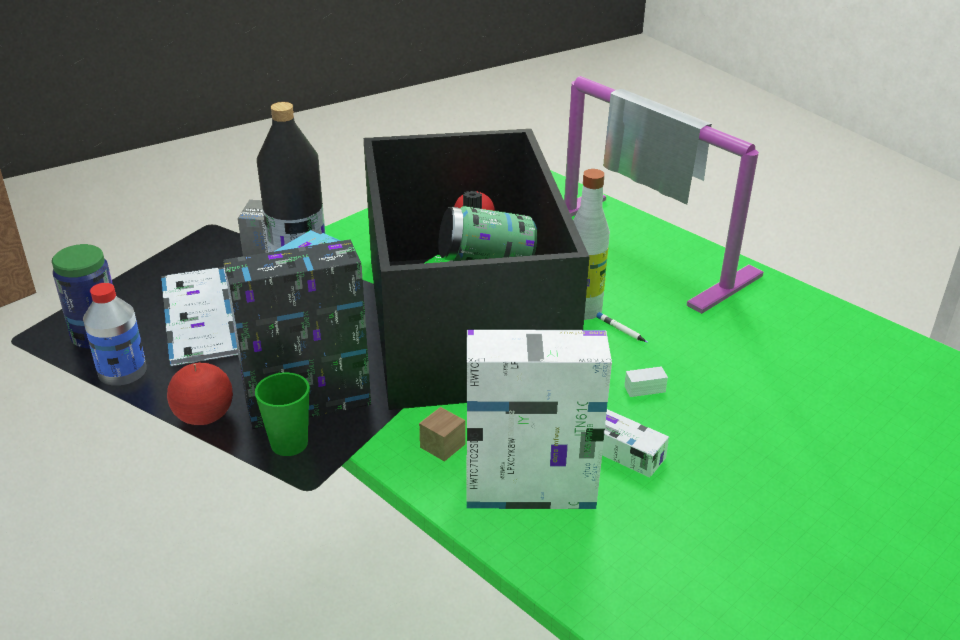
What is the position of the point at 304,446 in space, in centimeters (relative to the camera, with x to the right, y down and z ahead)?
(-22.4, 16.1, 129.3)

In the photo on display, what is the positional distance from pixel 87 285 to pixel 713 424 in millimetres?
873

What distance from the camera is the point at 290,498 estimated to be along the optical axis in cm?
247.7

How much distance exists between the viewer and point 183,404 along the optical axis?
4.221 feet

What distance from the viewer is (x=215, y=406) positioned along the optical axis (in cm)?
129.7

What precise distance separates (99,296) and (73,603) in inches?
45.66

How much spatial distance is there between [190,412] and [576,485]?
497mm

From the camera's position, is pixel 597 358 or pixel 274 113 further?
pixel 274 113

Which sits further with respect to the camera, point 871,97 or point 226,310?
point 871,97

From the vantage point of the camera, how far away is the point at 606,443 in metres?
1.276

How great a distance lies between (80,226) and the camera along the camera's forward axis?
139.25 inches

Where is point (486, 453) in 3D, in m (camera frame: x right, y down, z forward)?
(0.007, 0.153, 1.162)

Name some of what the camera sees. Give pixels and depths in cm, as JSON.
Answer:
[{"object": "box", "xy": [302, 323], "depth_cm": 125.9}, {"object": "bottle", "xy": [114, 337], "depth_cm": 135.3}]

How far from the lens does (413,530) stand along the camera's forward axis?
2.396m

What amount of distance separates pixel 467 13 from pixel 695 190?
145.3 cm

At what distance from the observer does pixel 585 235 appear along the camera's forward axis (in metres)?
1.456

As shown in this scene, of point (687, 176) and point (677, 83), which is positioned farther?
point (677, 83)

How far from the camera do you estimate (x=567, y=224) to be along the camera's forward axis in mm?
1331
